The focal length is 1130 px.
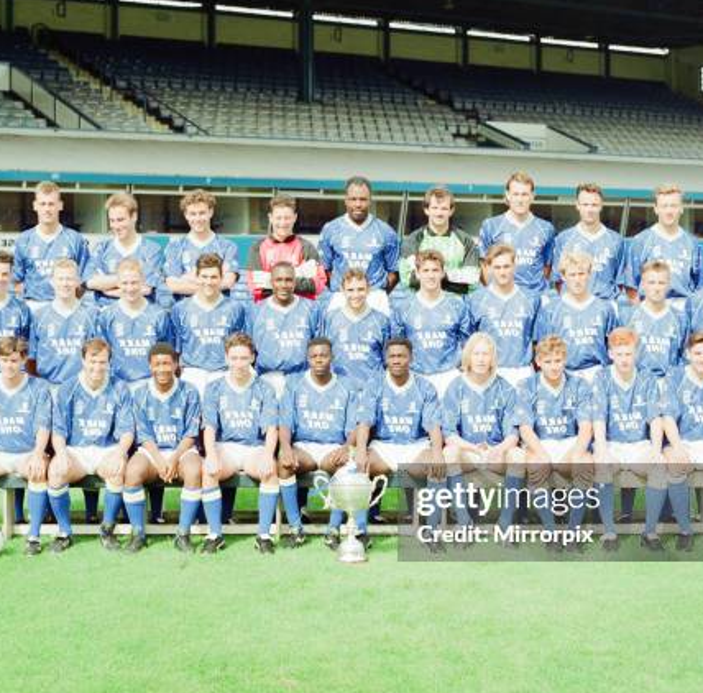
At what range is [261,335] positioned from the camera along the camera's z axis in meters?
7.59

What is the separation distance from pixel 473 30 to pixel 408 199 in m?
9.81

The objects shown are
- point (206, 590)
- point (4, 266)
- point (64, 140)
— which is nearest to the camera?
point (206, 590)

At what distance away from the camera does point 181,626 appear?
218 inches

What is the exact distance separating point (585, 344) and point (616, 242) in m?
1.13

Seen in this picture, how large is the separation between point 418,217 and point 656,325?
19585 millimetres

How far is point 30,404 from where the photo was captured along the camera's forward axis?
283 inches

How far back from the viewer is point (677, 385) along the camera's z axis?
7.50 metres

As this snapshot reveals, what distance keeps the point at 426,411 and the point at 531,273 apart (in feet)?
5.54

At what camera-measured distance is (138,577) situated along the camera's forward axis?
643 centimetres

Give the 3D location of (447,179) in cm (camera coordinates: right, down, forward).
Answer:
(225, -391, 2663)

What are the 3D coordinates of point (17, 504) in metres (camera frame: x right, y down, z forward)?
(-2.41, 1.15, 8.07)

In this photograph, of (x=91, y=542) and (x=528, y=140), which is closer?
(x=91, y=542)

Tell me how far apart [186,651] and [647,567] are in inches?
116

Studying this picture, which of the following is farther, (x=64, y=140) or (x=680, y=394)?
(x=64, y=140)

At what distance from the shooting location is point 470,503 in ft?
23.9

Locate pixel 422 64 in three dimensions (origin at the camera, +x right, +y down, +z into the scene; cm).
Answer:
(205, -811, 3264)

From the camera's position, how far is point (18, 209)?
74.1 feet

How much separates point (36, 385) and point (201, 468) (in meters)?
1.21

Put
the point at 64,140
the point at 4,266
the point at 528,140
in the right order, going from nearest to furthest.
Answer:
1. the point at 4,266
2. the point at 64,140
3. the point at 528,140

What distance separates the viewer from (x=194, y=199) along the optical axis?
7.57 metres

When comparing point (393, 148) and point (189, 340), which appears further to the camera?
point (393, 148)

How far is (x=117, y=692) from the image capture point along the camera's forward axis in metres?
4.66
